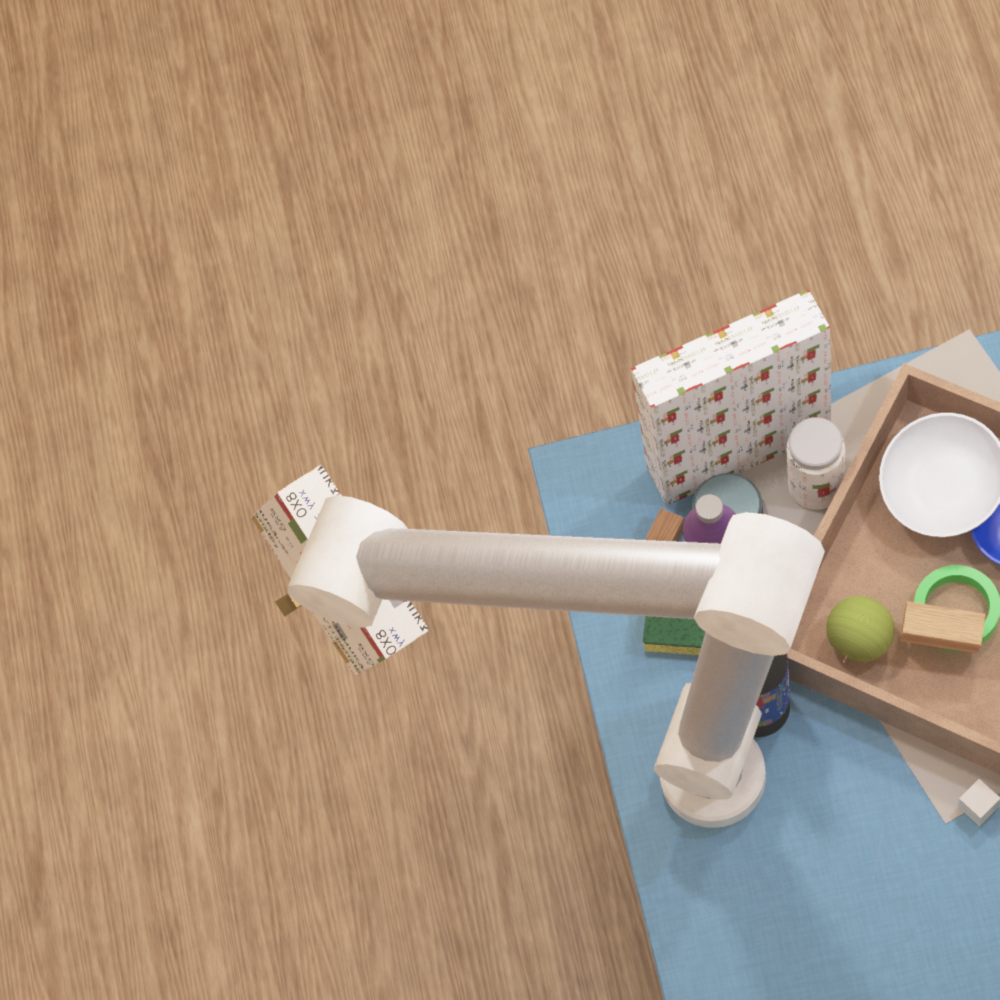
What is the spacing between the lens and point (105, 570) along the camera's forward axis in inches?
157.99

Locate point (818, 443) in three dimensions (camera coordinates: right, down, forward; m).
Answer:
(0.373, -0.066, 3.062)

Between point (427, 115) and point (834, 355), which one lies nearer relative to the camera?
point (834, 355)

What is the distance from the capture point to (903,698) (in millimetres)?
3059

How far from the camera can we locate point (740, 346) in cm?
295.7

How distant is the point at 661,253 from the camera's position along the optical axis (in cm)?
411.7

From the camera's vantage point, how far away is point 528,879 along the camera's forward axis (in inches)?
147.20

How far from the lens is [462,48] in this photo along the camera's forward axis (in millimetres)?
4314

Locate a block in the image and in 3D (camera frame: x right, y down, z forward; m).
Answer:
[942,627], at (0.509, 0.147, 3.009)

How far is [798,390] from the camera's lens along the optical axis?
306.4 cm

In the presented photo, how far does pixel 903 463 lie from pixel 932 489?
0.046m

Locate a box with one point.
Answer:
(733, 395)

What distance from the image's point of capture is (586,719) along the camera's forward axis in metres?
3.824

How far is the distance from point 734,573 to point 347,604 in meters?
0.415

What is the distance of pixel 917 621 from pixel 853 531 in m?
0.180

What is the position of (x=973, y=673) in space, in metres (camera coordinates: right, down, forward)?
(0.554, 0.203, 3.061)

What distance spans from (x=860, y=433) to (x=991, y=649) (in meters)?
0.320

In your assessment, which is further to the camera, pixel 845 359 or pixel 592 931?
pixel 845 359

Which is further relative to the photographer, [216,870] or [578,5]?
[578,5]
